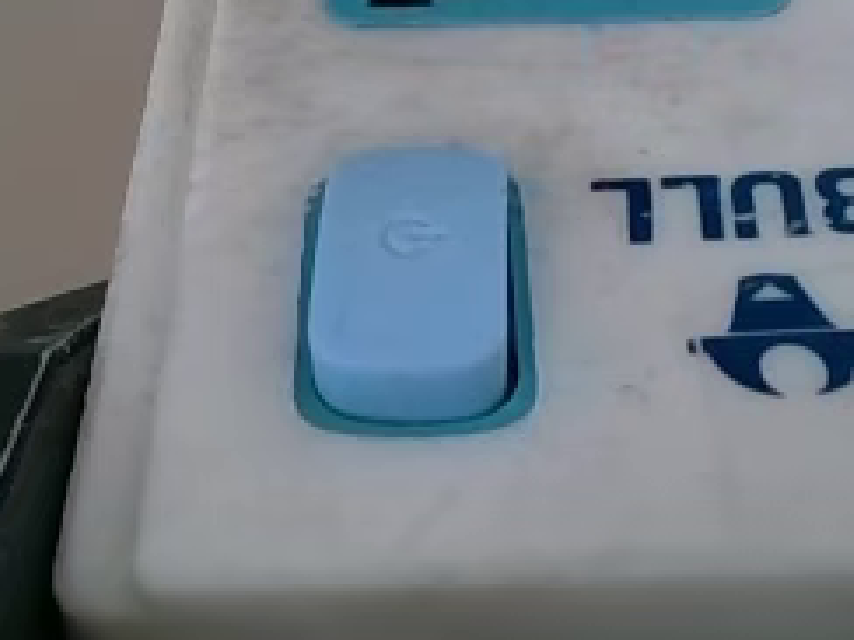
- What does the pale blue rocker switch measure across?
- 1.1 cm
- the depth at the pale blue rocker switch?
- 7.4 cm
